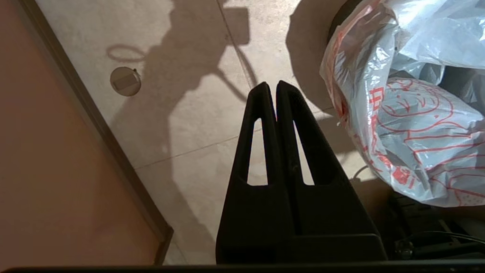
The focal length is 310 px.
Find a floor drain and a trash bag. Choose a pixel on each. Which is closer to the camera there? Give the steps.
Floor drain: at (124, 75), depth ≈ 59.9 cm
Trash bag: at (440, 101), depth ≈ 38.3 cm
Depths: 38.3 < 59.9
Answer: trash bag
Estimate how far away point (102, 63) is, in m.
0.593
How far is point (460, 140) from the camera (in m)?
0.360
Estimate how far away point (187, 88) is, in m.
0.602
